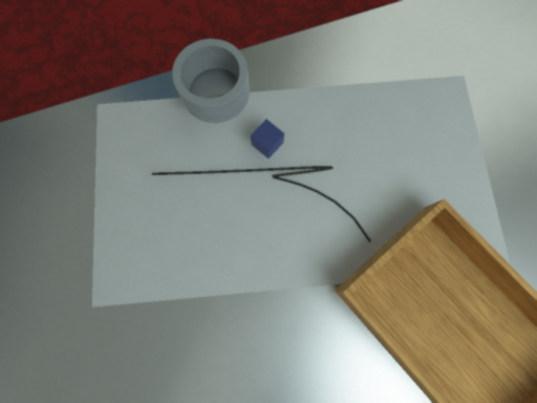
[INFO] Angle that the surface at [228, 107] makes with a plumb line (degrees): 1°
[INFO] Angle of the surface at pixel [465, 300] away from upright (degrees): 90°
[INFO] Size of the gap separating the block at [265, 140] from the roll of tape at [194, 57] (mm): 43 millimetres
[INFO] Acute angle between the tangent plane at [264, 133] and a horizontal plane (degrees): 0°
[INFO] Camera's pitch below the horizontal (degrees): 77°
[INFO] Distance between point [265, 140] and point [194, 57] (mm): 150 millimetres
